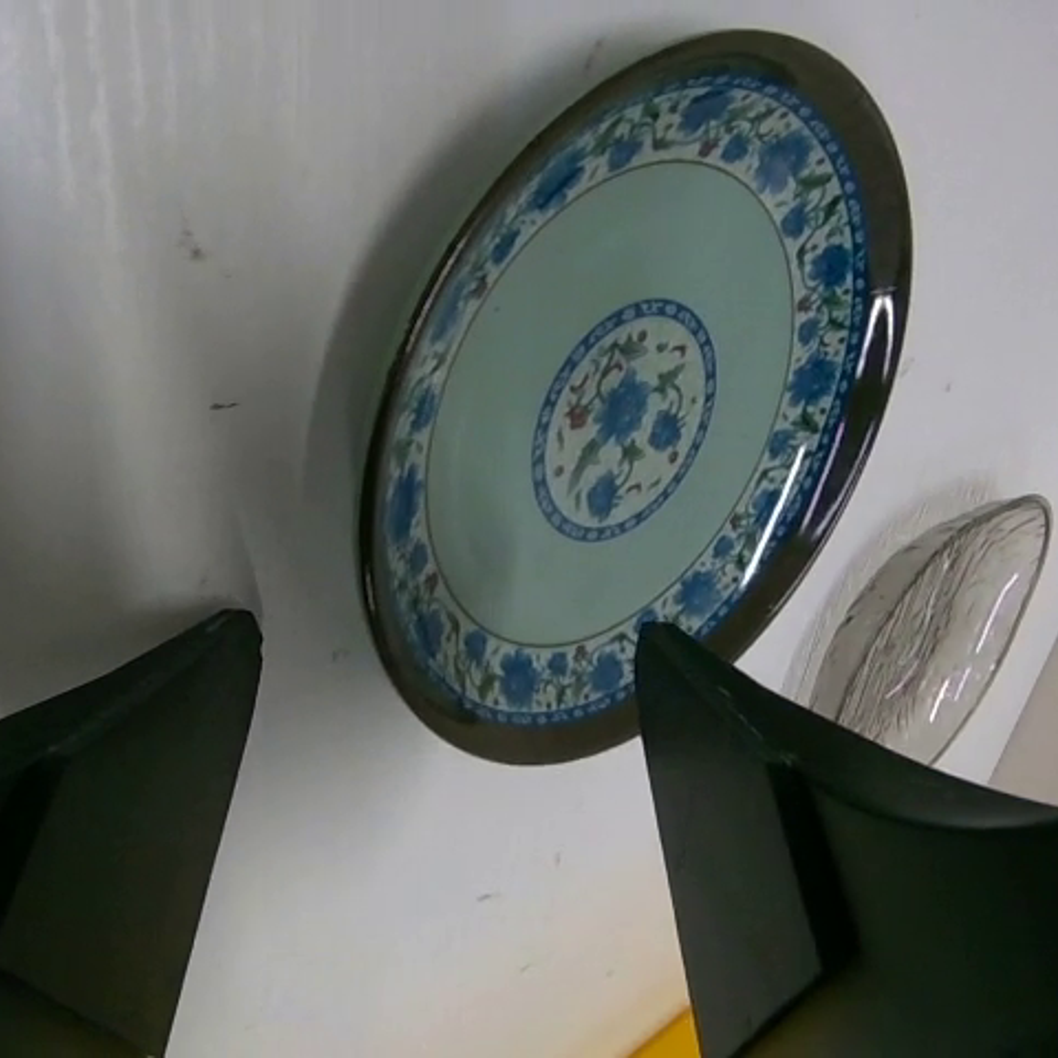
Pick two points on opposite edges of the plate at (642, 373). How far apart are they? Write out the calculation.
Real span ≈ 14.3 cm
Edge pixels: (468, 748), (803, 43)
Span in the image = √((803 - 468)² + (748 - 43)²) = 781 px
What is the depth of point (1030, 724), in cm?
52.7
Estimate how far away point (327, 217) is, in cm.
12.8
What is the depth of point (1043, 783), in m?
0.529
